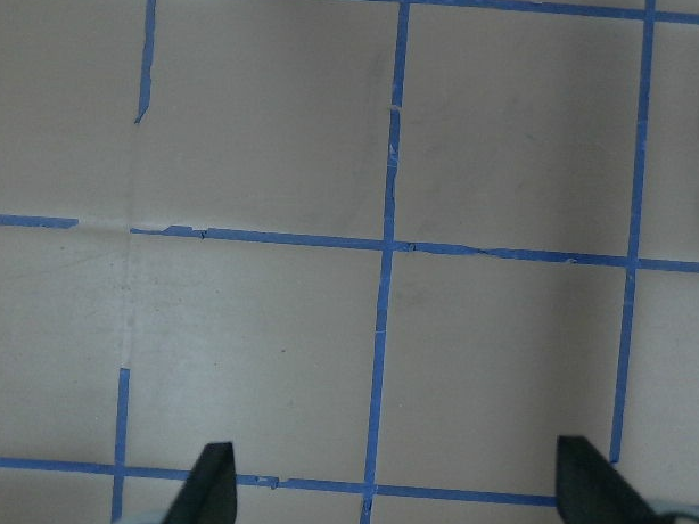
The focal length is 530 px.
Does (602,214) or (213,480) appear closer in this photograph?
(213,480)

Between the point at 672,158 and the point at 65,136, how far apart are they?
591mm

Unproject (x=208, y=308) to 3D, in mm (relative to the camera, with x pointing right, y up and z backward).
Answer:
(-138, -45, -520)

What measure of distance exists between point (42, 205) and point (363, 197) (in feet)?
1.031

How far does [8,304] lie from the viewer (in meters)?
0.522

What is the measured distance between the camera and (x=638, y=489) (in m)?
0.518

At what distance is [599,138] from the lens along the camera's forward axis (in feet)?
1.675

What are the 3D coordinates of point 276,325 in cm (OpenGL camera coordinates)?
(-7.2, -6.2, -51.9)

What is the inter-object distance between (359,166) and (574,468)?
411 millimetres

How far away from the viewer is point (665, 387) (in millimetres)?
516

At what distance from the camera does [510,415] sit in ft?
1.701

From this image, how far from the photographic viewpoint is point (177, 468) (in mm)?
523

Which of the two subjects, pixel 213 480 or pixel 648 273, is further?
pixel 648 273

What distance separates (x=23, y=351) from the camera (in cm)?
52.3

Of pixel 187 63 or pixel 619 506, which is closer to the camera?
pixel 619 506

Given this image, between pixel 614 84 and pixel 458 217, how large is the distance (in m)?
0.197

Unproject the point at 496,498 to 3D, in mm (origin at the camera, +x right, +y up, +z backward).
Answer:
(145, -233, -520)

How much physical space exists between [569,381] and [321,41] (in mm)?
409

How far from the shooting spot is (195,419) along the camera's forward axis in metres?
0.522

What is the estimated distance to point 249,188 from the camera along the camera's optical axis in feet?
1.694

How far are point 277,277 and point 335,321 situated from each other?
0.071m
